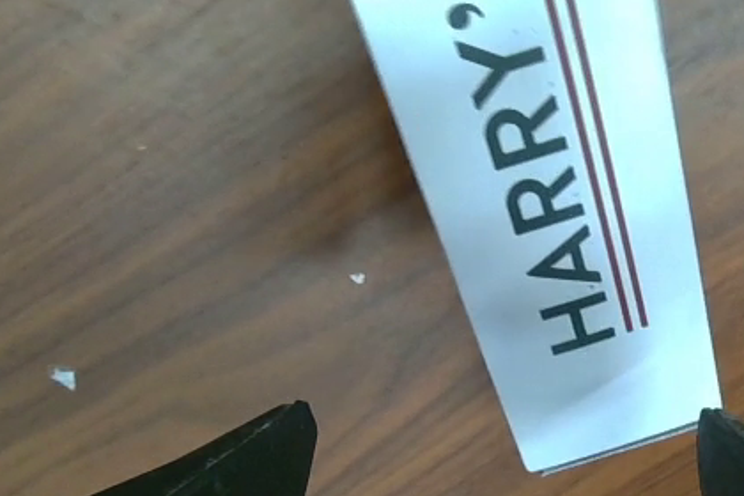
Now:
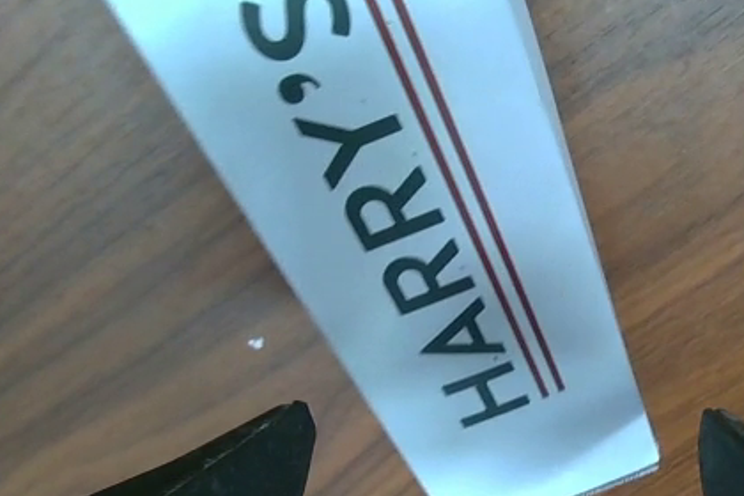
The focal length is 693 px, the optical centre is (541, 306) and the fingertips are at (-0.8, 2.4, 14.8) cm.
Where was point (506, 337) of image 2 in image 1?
[604, 266]
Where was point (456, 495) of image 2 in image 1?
[535, 427]
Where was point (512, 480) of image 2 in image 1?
[590, 416]
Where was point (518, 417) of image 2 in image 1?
[603, 348]
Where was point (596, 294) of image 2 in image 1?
[686, 234]
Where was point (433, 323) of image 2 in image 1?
[542, 245]
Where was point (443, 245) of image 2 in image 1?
[563, 171]
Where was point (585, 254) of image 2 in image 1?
[681, 193]
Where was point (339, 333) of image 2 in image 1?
[458, 250]
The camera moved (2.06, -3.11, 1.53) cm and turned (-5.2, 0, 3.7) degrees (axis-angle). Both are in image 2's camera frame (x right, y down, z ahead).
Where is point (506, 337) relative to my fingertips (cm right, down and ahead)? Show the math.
Same point in image 1: (604, 266)
Lens distortion: small
Corrected for the turn = (604, 266) rotated by (5.2, 0, -3.7) degrees = (600, 198)
Shift in y = 198 - 337 = -139 px
Pixels from centre = 198 - 306 = -108 px
Depth = (focal length * move down - pixels from centre * move ahead) / shift = (693 * (-3.11) - (-108) * 1.53) / (-139) = (-2155.23 - (-165.24)) / (-139) = -1989.99 / (-139) = 14.3 cm
Right of the camera = (x - centre x) * depth / focal length = (506 - 541) * 14.3 / 693 = -0.7 cm
Down from the camera = (y - centre y) * depth / focal length = (337 - 306) * 14.3 / 693 = 0.6 cm
Offset = (right, down, depth) - fingertips = (-0.7, 0.6, 14.3) - (-0.8, 2.4, 14.8) = (0.1, -1.8, -0.5) cm
Between the fingers? maybe
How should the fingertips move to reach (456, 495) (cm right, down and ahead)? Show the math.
Same point in image 1: (535, 427)
Lens distortion: small
Corrected for the turn = (535, 427) rotated by (5.2, 0, -3.7) degrees = (541, 363)
Shift in y = 363 - 495 = -132 px
Pixels from centre = 363 - 306 = 57 px
Depth = (focal length * move down - pixels from centre * move ahead) / shift = (693 * (-3.11) - 57 * 1.53) / (-132) = (-2155.23 - 87.21) / (-132) = -2242.44 / (-132) = 17.0 cm
Right of the camera = (x - centre x) * depth / focal length = (456 - 541) * 17.0 / 693 = -2.1 cm
Down from the camera = (y - centre y) * depth / focal length = (495 - 306) * 17.0 / 693 = 4.6 cm
Offset = (right, down, depth) - fingertips = (-2.1, 4.6, 17.0) - (-0.8, 2.4, 14.8) = (-1.3, 2.2, 2.2) cm
Between the fingers? no
